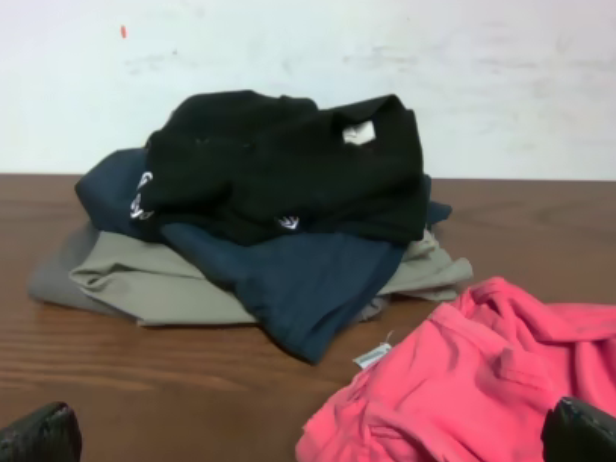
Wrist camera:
Q: The small white tag at pixel column 359, row 135 is on the left or the right of the end effector?
A: right
Q: Is the red cloth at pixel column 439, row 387 at a distance of less than 90 millimetres from the tips of the gripper fingers? True or false?
A: False.
Q: How far ahead of the fingertips, in the direction they point, is the small white tag at pixel column 359, row 135 in mm?
A: 352
